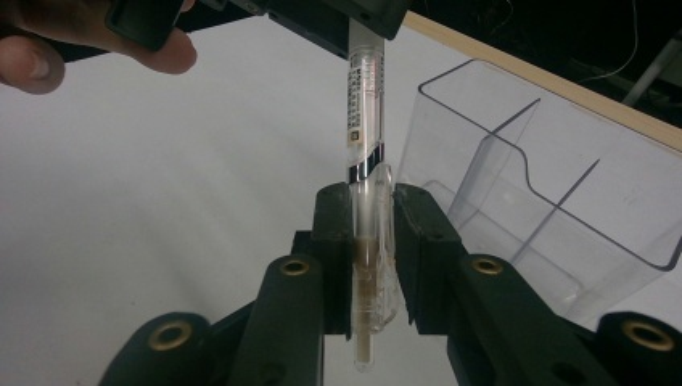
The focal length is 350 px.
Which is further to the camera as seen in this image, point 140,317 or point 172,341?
point 140,317

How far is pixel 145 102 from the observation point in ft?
1.051

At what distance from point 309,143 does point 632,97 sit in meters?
1.429

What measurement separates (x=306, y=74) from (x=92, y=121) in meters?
0.202

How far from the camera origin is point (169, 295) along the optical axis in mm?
200

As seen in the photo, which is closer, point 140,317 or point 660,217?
point 660,217

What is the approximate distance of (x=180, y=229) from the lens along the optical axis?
0.231 m

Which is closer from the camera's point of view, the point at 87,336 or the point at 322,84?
the point at 87,336

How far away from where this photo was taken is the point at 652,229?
166 mm

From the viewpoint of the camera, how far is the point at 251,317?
55mm

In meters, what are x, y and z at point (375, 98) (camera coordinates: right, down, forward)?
(0.009, -0.024, 0.089)

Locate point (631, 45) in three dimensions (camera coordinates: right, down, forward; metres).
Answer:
(1.105, -0.557, 1.320)

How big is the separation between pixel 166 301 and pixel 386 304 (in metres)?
0.161

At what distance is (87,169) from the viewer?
0.260 m

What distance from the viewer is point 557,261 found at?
0.158 meters

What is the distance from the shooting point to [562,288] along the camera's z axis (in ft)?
0.540

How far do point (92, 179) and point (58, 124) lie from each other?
0.267 ft
